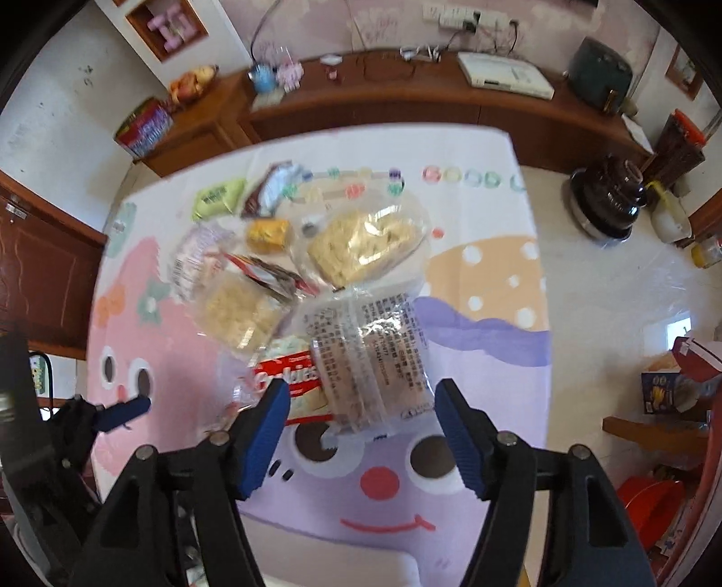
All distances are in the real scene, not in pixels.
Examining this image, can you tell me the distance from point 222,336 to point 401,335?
15.1 cm

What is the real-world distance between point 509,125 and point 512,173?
0.798 meters

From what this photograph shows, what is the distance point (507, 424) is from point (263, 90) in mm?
1217

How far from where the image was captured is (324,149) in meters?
0.278

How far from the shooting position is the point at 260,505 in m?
0.207

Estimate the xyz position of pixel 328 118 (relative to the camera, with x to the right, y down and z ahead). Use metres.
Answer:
(-0.118, -0.688, 0.809)

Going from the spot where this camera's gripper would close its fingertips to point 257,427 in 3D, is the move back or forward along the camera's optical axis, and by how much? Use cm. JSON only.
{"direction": "back", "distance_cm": 4.6}

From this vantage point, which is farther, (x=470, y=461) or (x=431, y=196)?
(x=431, y=196)

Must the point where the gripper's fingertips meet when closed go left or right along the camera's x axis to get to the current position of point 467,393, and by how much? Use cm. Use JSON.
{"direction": "right", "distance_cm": 8.3}

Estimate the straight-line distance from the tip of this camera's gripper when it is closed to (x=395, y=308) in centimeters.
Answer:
6.8

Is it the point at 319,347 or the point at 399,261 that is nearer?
the point at 319,347

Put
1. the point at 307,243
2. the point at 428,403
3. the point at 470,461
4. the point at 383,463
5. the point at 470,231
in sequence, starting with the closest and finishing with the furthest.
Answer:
the point at 470,461
the point at 428,403
the point at 383,463
the point at 470,231
the point at 307,243

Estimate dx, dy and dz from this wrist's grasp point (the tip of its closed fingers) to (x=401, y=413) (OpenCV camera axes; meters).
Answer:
(0.026, 0.032, 0.046)

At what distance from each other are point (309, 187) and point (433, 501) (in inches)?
12.70

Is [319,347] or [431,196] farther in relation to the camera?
[431,196]

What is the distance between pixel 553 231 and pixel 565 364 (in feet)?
1.665

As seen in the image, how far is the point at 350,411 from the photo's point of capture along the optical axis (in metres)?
0.178

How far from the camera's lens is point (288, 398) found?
0.114 meters

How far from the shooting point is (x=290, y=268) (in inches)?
9.85

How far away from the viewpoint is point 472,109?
2.264 ft

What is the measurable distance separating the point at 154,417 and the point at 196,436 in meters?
0.078

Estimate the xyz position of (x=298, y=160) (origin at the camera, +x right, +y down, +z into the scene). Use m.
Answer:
(-0.073, -0.174, 0.280)

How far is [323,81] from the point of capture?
0.742m

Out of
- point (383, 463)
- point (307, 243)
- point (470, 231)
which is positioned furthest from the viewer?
point (307, 243)

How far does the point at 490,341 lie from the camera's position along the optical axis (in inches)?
8.14

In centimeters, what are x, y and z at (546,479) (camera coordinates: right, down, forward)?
(5.8, 5.2, 6.0)

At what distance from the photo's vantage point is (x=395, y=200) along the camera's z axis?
0.247 metres
